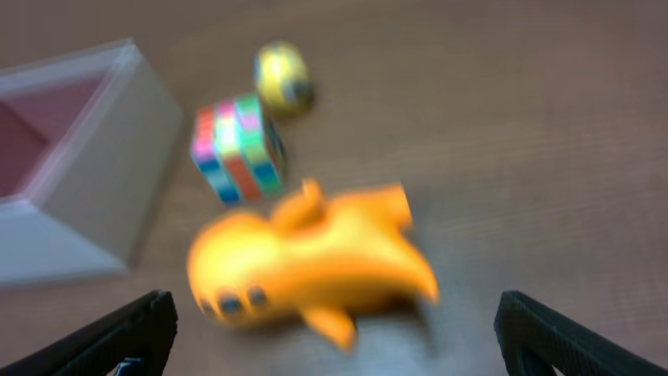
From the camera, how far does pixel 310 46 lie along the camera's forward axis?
43.9 cm

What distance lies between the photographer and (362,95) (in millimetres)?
349

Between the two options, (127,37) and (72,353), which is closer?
(72,353)

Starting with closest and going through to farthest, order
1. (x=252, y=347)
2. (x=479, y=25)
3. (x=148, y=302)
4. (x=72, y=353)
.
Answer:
(x=72, y=353) → (x=148, y=302) → (x=252, y=347) → (x=479, y=25)

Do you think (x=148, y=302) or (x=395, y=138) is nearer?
(x=148, y=302)

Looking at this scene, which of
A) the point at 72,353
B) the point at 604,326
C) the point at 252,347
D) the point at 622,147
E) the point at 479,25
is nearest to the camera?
the point at 72,353

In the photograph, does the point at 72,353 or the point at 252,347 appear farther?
the point at 252,347

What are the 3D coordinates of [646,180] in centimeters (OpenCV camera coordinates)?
(20.9, -0.4, 22.2)

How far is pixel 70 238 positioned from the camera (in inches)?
9.38

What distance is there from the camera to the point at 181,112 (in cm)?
38.3

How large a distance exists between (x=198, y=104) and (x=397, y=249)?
1.098 feet

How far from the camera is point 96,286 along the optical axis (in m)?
0.27

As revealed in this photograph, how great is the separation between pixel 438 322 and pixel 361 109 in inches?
8.28

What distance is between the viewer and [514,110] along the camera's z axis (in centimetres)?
28.8

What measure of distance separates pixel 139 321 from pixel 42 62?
75.7 cm

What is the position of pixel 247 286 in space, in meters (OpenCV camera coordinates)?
(-0.045, 0.054, 0.182)

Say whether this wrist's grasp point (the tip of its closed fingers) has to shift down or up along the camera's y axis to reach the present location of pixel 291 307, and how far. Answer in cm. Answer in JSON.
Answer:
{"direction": "down", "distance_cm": 3.4}

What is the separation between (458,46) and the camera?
0.36 meters

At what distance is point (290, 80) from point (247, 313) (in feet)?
0.71

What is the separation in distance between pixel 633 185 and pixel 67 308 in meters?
0.42

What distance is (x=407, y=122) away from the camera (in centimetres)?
30.8

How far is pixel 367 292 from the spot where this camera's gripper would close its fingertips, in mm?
96

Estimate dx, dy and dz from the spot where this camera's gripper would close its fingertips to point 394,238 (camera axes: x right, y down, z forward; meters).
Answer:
(0.034, -0.007, 0.085)

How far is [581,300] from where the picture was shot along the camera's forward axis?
0.19 m

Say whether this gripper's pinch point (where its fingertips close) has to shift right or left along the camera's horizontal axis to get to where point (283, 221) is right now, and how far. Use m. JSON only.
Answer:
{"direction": "left", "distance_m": 0.025}

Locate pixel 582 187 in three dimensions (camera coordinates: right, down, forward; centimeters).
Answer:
(17.2, 0.1, 22.9)

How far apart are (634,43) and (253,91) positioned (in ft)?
1.25
